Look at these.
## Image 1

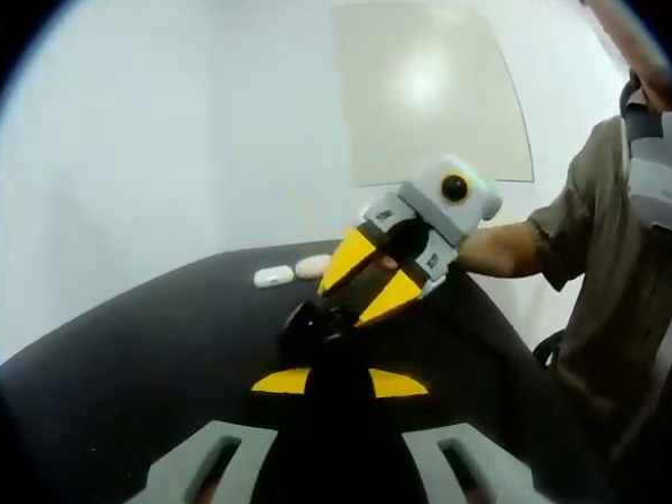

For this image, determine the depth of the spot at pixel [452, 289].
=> 0.247 m
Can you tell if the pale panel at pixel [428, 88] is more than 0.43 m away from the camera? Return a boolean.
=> true
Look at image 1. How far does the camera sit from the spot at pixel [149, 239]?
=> 0.506 m
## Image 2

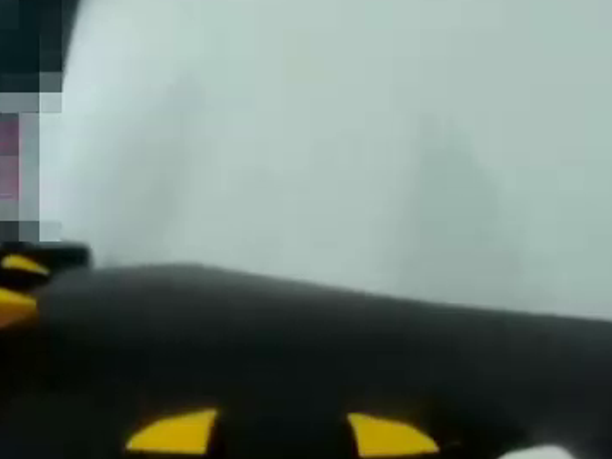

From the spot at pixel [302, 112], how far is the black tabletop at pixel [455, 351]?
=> 0.549 m
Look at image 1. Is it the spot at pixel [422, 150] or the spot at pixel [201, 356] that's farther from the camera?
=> the spot at pixel [422, 150]
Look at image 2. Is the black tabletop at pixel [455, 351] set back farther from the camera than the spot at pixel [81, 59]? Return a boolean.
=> false
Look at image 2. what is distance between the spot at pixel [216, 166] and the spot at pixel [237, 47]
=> 0.307 m
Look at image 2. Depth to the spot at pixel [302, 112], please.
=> 0.705 m
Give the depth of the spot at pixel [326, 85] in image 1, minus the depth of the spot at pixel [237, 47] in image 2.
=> -0.202 m
